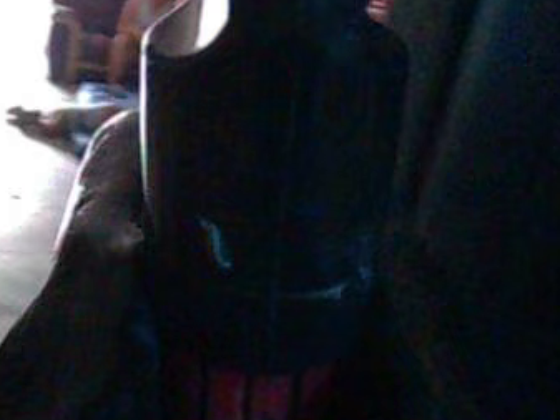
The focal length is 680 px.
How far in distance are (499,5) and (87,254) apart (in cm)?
84.9

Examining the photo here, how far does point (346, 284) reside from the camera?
0.066 meters

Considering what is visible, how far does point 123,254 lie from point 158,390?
0.047 ft

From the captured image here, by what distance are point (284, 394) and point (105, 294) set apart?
2.1cm

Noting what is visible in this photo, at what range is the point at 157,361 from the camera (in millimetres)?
65

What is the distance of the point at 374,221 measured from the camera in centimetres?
6.5

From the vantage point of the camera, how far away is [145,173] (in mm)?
66

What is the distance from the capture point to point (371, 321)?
0.072m

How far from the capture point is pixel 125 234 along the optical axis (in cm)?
7.1

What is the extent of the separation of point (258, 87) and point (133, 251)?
2.3cm

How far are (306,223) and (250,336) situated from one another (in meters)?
0.013

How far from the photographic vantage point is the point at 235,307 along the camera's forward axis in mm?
64

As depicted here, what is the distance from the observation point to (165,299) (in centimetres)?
6.7

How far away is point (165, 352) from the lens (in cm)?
7.0

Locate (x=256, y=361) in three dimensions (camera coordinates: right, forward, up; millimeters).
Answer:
(-2, 67, -15)

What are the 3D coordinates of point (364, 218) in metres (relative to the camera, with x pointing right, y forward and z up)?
(0.008, 0.064, -0.001)

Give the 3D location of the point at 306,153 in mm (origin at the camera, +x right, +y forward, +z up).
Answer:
(2, 59, 5)

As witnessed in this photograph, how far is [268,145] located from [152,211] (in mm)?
14
